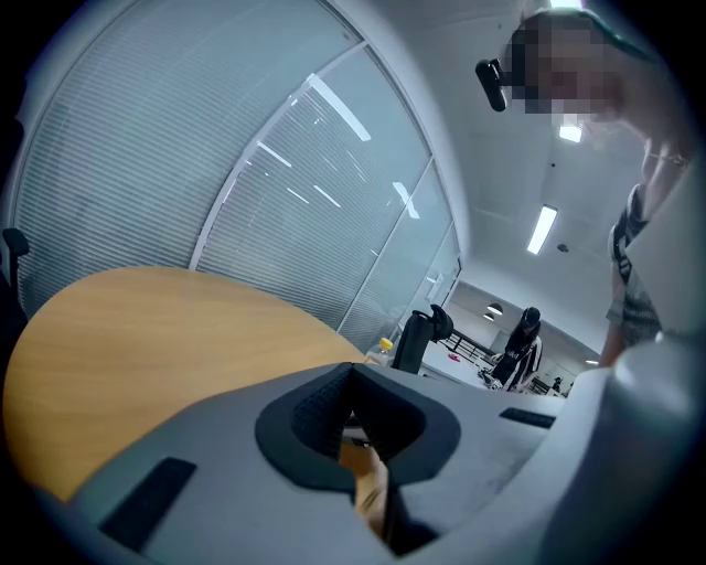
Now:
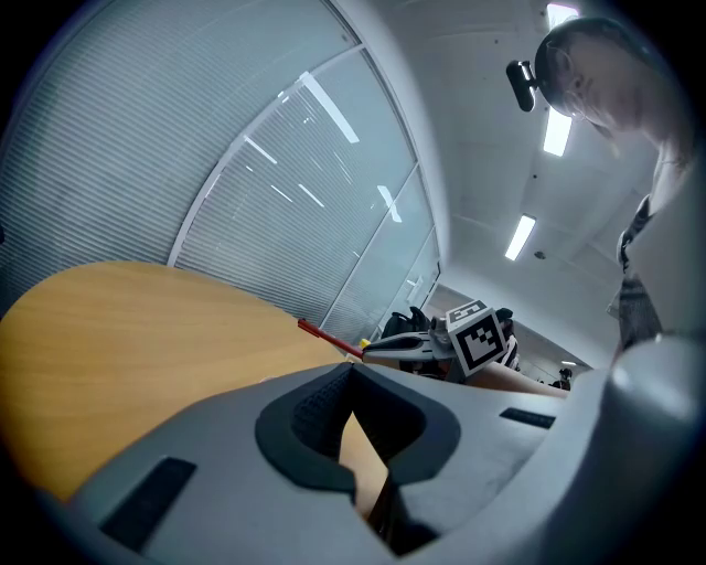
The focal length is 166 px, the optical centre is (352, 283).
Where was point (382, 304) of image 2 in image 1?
[401, 302]
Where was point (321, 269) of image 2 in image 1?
[340, 269]
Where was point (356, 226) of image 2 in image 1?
[373, 224]
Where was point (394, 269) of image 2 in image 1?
[413, 267]
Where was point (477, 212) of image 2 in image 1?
[496, 205]
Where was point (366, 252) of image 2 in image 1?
[384, 250]
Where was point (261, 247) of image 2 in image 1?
[280, 249]
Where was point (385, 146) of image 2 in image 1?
[398, 141]
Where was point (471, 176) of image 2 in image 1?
[488, 167]
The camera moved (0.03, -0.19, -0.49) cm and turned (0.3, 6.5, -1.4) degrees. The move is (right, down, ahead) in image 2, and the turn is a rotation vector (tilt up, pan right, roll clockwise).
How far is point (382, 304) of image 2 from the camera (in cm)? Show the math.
Match in image 1: (401, 302)
Lens distortion: small
With the camera's turn undone = (401, 302) rotated by (-0.3, -6.5, 1.4) degrees = (381, 303)
Shift in x = 381 − 382 = -1 px, too small to triangulate
Depth ≈ 204.4 cm
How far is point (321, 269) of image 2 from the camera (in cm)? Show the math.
Match in image 1: (340, 269)
Lens distortion: small
With the camera's turn undone = (340, 269) rotated by (-0.3, -6.5, 1.4) degrees = (321, 269)
Shift in x = 321 − 321 = 0 px, too small to triangulate
Depth ≈ 115.0 cm
